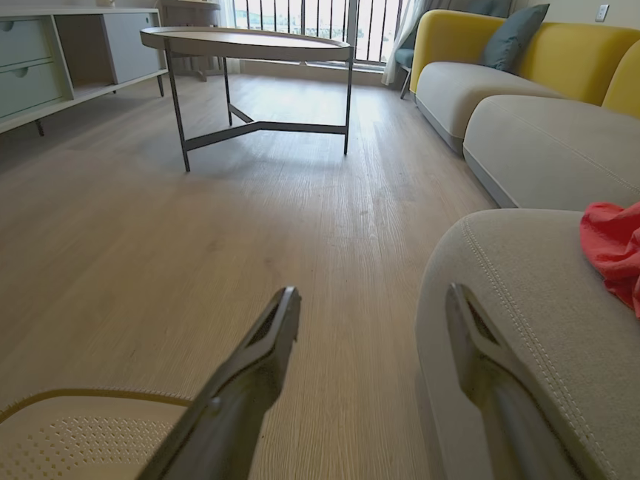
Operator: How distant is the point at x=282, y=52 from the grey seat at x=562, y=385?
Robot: 1.241 meters.
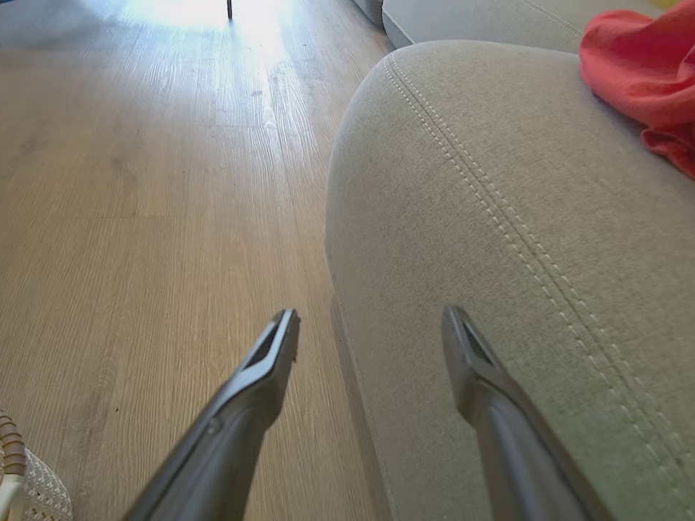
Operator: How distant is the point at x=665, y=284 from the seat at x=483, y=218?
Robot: 0.078 meters.
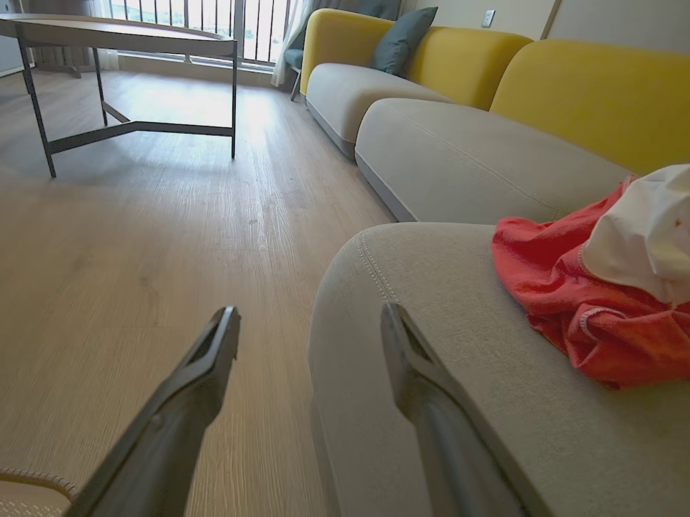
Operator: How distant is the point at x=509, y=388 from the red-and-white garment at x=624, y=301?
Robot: 0.105 meters.
